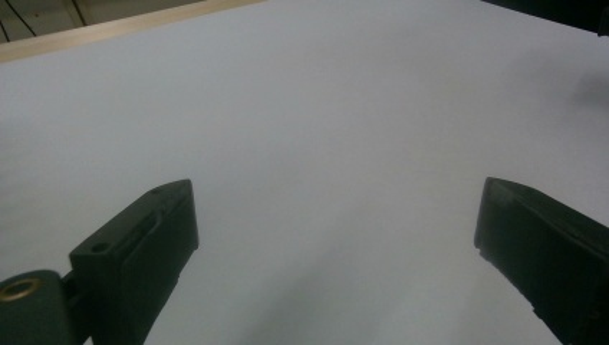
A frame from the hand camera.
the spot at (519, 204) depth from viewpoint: 78 mm.
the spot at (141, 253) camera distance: 66 mm.
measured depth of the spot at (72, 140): 219 mm.
